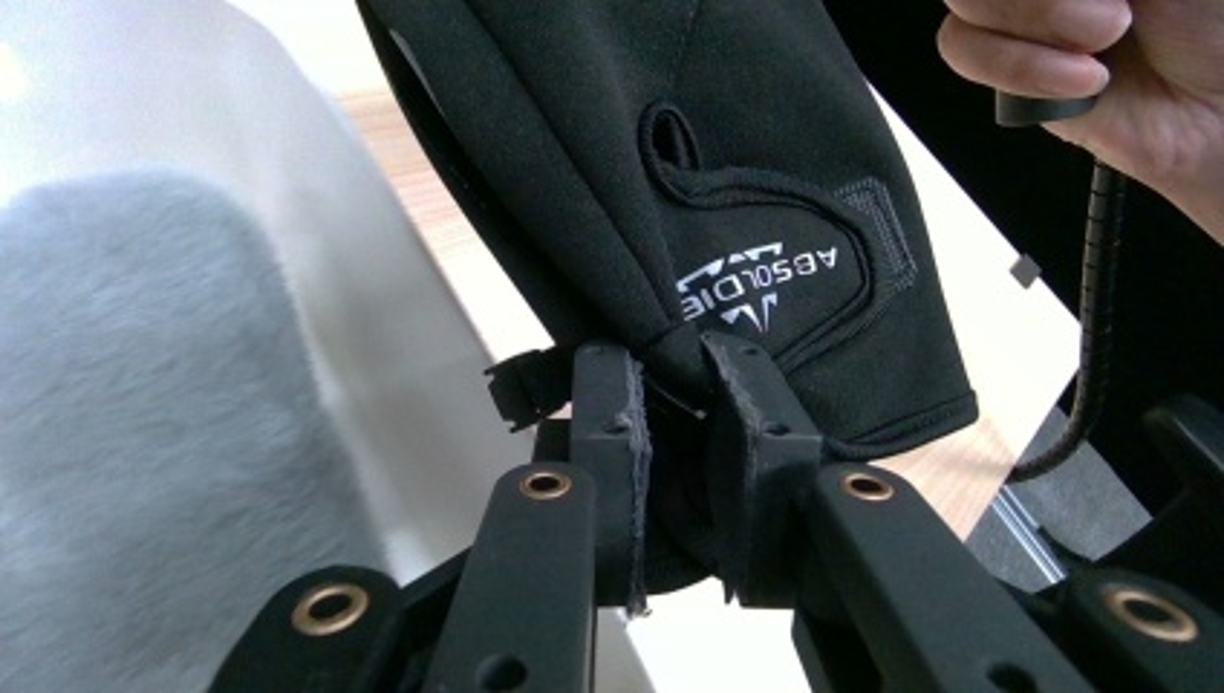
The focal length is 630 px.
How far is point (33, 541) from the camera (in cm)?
13.4
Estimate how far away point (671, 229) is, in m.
0.114
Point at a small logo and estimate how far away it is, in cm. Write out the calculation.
Location: (728, 290)
Edge pixels: (752, 250), (769, 326)
Apparent span = sqrt((769 - 752)^2 + (326 - 250)^2) = 78 px
Real span: about 1.5 cm
Depth = focal length * real span / apparent span = 630 * 1.5 / 78 = 12.1 cm
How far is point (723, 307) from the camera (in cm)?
11.5
